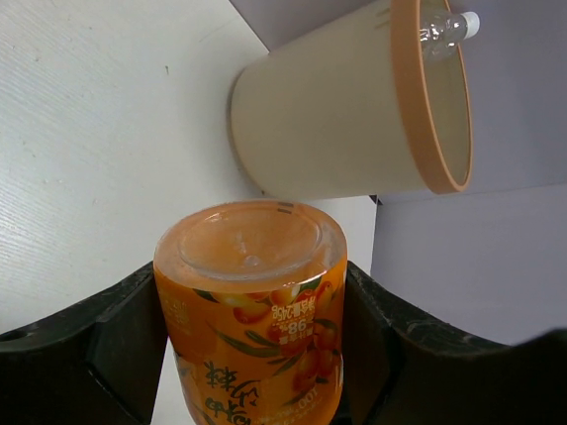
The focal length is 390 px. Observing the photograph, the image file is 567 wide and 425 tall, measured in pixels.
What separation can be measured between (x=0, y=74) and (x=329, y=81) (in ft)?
0.958

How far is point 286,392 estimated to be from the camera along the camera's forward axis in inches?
4.50

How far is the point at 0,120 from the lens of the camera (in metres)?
0.290

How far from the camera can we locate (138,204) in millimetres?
382

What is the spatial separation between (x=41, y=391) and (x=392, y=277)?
33.95 inches

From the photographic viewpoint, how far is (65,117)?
1.089 ft

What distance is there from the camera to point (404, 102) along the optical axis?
1.189 feet

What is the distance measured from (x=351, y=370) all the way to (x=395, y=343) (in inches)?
1.82

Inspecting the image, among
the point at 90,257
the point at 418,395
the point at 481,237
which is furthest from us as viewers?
the point at 481,237

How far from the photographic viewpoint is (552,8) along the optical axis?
483 millimetres

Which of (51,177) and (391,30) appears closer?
(51,177)

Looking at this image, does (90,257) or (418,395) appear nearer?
(418,395)

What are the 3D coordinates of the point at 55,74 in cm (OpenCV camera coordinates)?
(-19.7, -11.9, 32.9)

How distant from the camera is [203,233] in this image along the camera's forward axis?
13.1 centimetres

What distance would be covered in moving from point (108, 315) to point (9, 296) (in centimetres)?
25.8

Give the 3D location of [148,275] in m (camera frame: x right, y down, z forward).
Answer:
(-0.042, 0.020, 0.119)

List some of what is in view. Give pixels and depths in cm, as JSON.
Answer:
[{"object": "beige bin", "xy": [335, 120], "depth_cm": 41.1}, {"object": "white cap", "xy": [471, 24], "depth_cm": 47.6}, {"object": "orange plastic bottle", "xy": [250, 318], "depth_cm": 10.0}]

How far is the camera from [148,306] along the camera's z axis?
0.372 ft
